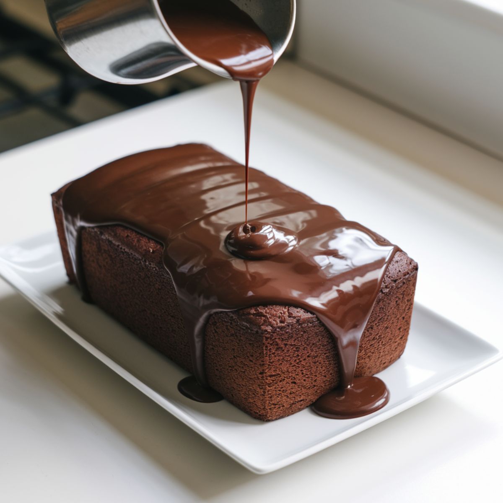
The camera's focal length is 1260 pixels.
the surface at (195, 284) range from camera: 69.6 cm
direct distance the surface at (159, 338)–the chocolate pound cake located at (231, 335): 7.7 cm
the chocolate pound cake located at (231, 335) z distance from camera: 68.9 cm
d(the surface at (141, 297), the surface at (195, 284)): 6.7 cm
camera depth of the surface at (250, 247): 69.5 cm
